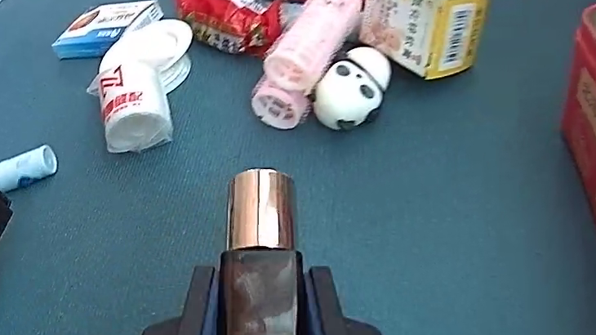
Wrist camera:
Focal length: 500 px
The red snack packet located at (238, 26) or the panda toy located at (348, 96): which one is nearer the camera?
the panda toy
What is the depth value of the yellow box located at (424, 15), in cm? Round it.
23 centimetres
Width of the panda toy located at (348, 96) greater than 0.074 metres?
no
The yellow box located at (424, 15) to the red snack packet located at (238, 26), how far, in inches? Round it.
5 inches
